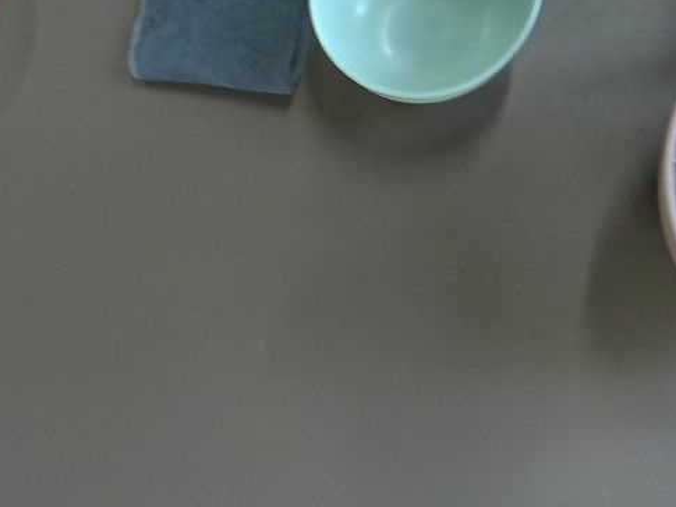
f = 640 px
Seen from the camera, point <285, 201> lies at a depth of 426 millimeters.
The camera is separated from point <630, 236> by 389 millimeters.
By my estimate, point <407, 406> is 400 millimeters from the camera.
A string stretched from point <407, 406> to point <285, 201> would measure 154 millimeters.
The camera's distance to point <200, 3> is greater than its distance to point <605, 470> by 87 millimeters.
The distance between the lens and point <209, 34> is 455 millimeters.
In this image, the depth of point <482, 364> is roughly 396 millimeters.
Straight-line distance, point <209, 34> to point <200, 3>: 26 millimeters.
